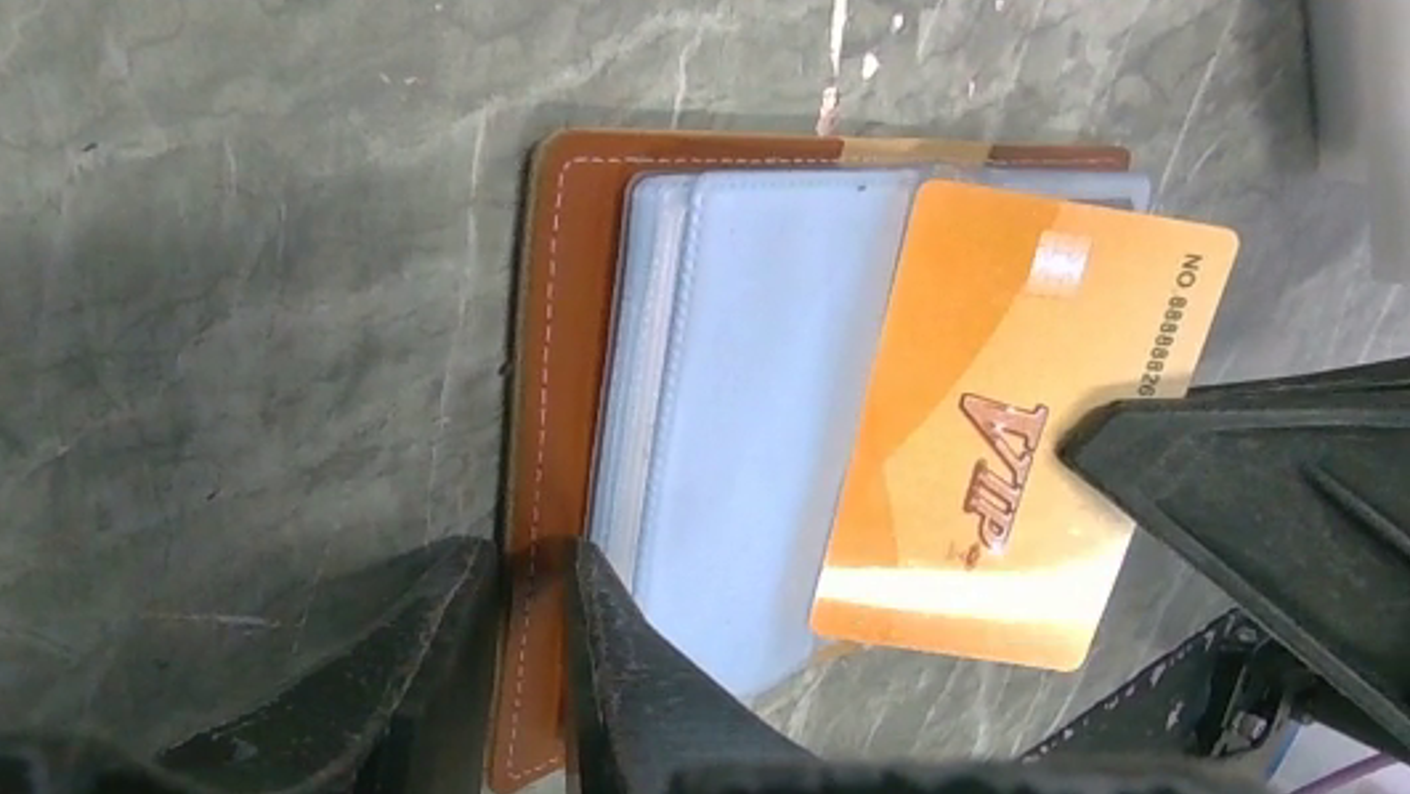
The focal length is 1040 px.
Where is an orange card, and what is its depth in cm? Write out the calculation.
Location: (1036, 309)
Edge pixels: (966, 654), (1080, 206)
Size in the image = √((1080 - 966)² + (654 - 206)²) = 462 px
Actual size ≈ 8.4 cm
Distance from the camera = focal length × actual size / size in the image = 1040 × 8.4 / 462 = 18.9 cm
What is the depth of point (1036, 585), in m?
0.19
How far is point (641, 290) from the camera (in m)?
0.14
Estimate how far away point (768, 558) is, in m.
0.18
